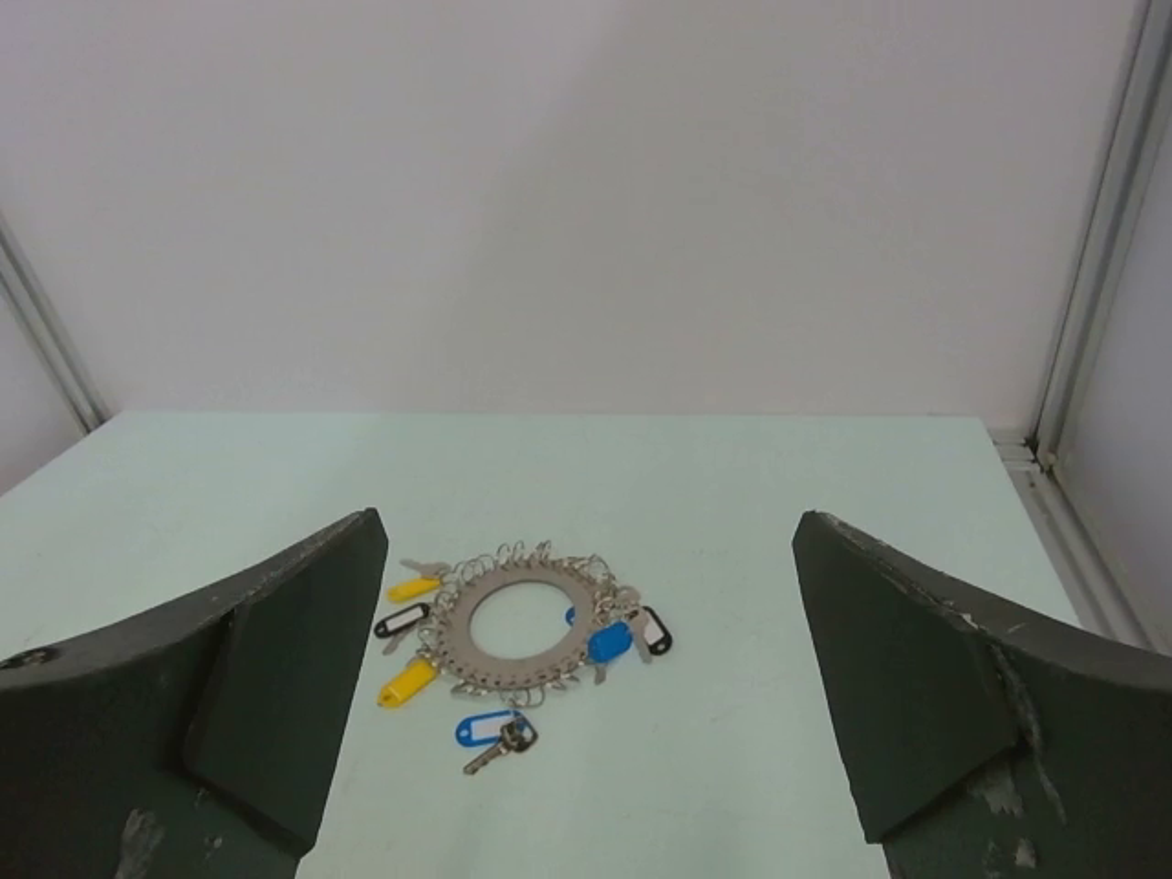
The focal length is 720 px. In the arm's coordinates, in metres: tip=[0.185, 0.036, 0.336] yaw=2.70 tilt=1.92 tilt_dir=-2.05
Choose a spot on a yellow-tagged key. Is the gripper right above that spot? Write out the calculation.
Yellow-tagged key: at (422, 672)
Going straight down, the gripper lands: below the image
Gap right in the image ≈ -0.169 m
Gap up in the image ≈ 0.252 m
Image right, in the arm's axes = (cos(yaw), sin(yaw)) = (cos(2.70), sin(2.70)) = (-0.904, 0.427)
Image up, in the arm's axes = (-sin(yaw), cos(yaw)) = (-0.427, -0.904)
Move = gap right × image right + gap up × image up = -0.169 × (-0.904, 0.427) + 0.252 × (-0.427, -0.904) = (0.045, -0.300) m
Target = tip + move = (0.185, 0.036) + (0.045, -0.300) = (0.230, -0.264) m
Distance to move = √(0.045² + (-0.300)²) = 0.303 m
Lined up (within 0.02 m)? 0.303 ≥ 0.02, so no
